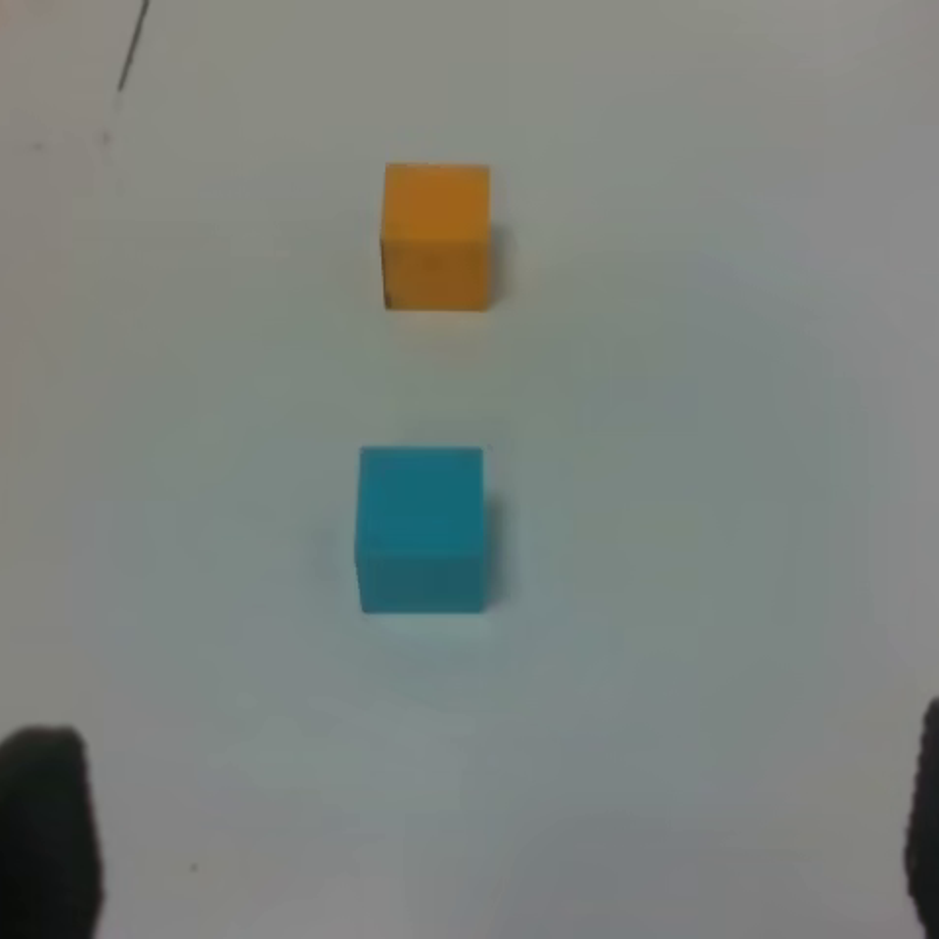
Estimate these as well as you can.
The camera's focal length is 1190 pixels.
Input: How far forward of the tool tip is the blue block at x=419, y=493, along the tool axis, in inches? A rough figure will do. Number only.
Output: 10
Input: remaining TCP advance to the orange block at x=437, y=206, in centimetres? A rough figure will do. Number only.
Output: 37
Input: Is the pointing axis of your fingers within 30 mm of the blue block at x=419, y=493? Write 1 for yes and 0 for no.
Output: 0
